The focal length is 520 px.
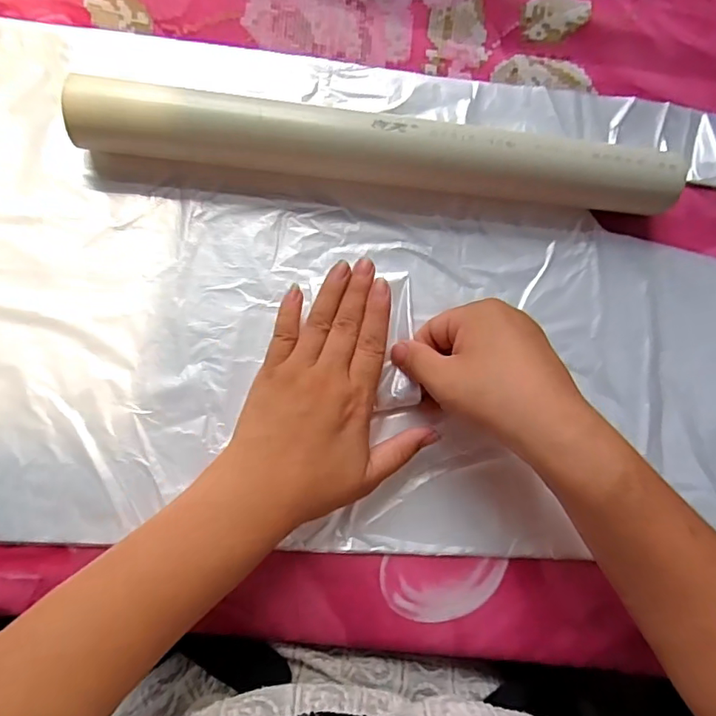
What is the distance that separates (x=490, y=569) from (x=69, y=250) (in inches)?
12.66

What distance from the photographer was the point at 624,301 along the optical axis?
343 millimetres

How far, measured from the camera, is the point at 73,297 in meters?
0.31

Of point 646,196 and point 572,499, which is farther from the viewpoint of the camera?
point 646,196

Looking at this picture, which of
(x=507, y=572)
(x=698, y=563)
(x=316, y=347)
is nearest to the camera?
(x=698, y=563)

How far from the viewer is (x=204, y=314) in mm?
318

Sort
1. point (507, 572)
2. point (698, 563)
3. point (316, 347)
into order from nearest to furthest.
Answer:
point (698, 563) < point (316, 347) < point (507, 572)

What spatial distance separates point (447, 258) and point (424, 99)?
0.10 m

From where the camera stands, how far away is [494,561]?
1.082 feet

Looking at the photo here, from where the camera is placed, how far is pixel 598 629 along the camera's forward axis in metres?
0.33

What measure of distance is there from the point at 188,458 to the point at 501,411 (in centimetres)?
18.3

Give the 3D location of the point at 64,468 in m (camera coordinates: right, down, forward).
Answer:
(-0.170, 0.064, 0.304)

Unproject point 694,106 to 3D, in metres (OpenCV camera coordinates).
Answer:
(0.231, -0.173, 0.360)

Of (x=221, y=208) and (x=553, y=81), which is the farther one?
(x=553, y=81)

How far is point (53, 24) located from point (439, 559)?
0.40 metres

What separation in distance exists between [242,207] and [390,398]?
14.8 cm

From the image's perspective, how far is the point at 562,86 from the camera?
1.161ft

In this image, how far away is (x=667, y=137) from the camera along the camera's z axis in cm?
35.3

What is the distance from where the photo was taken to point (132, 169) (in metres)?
0.31

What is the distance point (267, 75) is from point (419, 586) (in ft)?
1.09

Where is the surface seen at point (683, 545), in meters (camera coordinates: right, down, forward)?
(0.147, 0.085, 0.237)

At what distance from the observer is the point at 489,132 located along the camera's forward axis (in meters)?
0.30

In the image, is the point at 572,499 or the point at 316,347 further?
the point at 316,347
